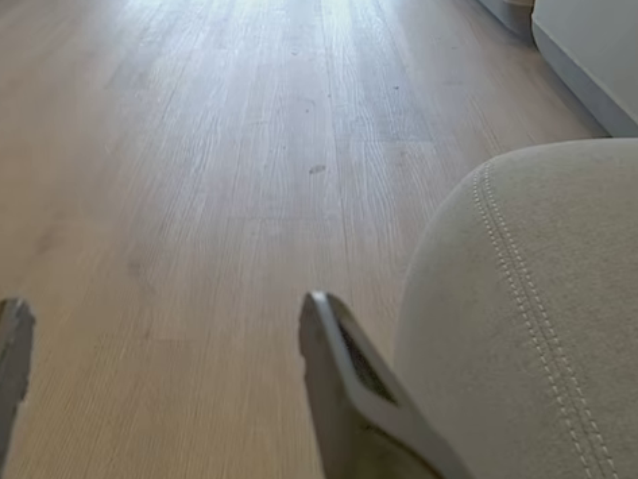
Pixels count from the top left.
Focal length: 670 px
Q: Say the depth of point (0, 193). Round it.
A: 110 centimeters
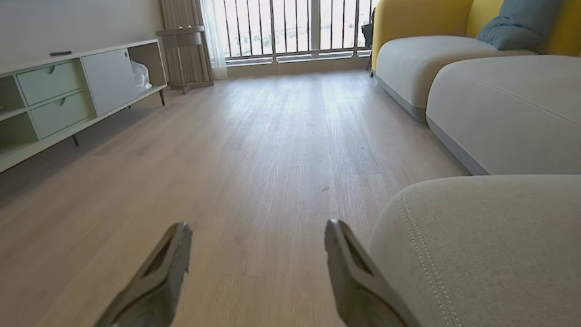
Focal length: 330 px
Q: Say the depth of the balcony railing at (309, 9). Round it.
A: 346 centimeters
